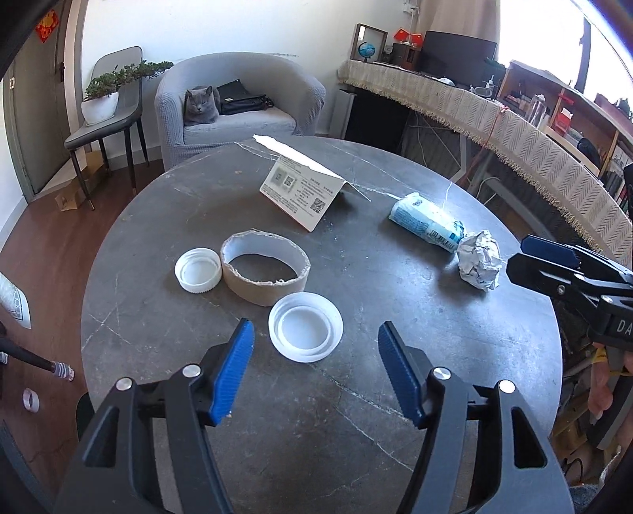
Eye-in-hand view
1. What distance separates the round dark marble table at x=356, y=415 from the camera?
10.5 cm
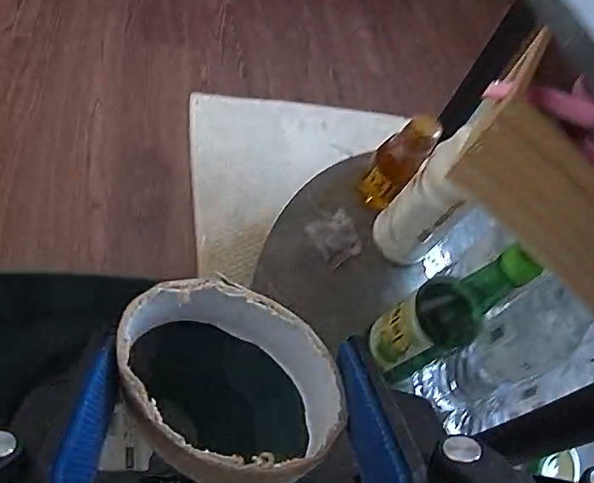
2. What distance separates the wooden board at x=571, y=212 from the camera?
27.4 cm
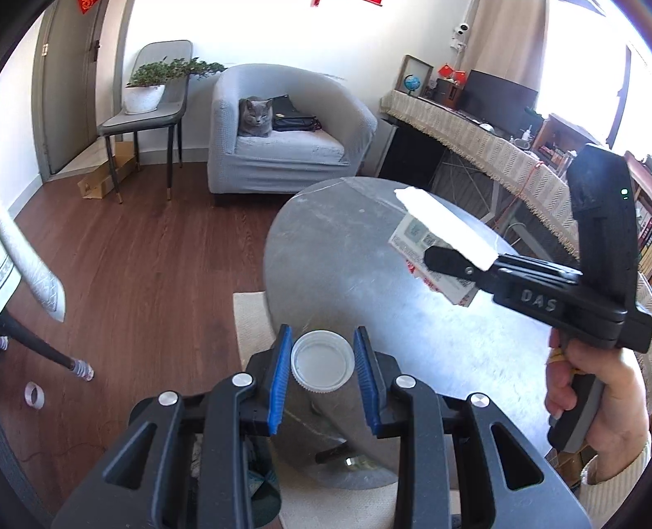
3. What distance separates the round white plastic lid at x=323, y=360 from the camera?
11.6 cm
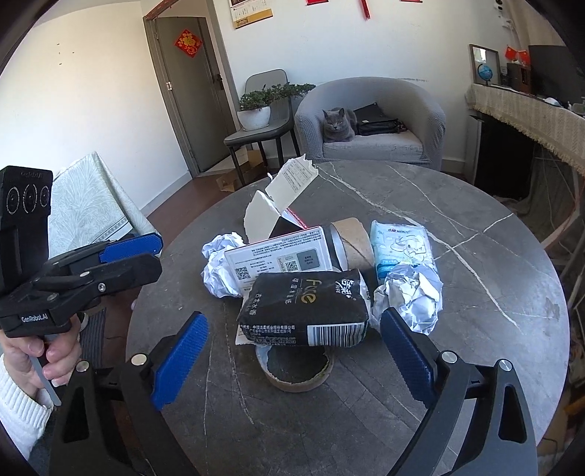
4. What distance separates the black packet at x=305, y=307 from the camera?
11.6 cm
